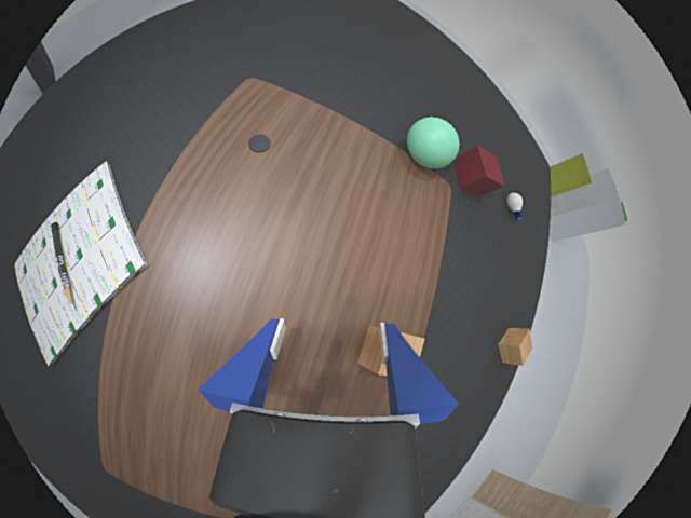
**Estimate, in the real 3D scene, the distance from the bulb seen at column 515, row 204 to the block seen at column 478, row 172. (Unit: inches)**
Estimated: 6.3 inches.

**What depth does the camera see the bulb seen at column 515, row 204 at (inches)?**
The camera is 14.5 inches from the bulb seen at column 515, row 204.

**From where this photo was taken, how far away is the coin seen at column 259, row 144 (inches)?**
Somewhere near 8.5 inches.

**which is deeper the block seen at column 478, row 172 or the ball seen at column 433, row 142**
My answer is the block.

**Which one is closer up, pixel column 448, row 193 or pixel column 258, row 234?**
It's pixel column 258, row 234.

**Please tell me whether pixel column 429, row 43 or pixel column 156, row 167 is farther from the camera.**
Pixel column 429, row 43 sits farther back.

**How far away from the viewer does pixel column 503, row 208 sit (inches)?**
It's roughly 15.2 inches from the lens.

**What's farther from the viewpoint: pixel column 323, row 209 or pixel column 397, row 90?**
Pixel column 397, row 90 is more distant.

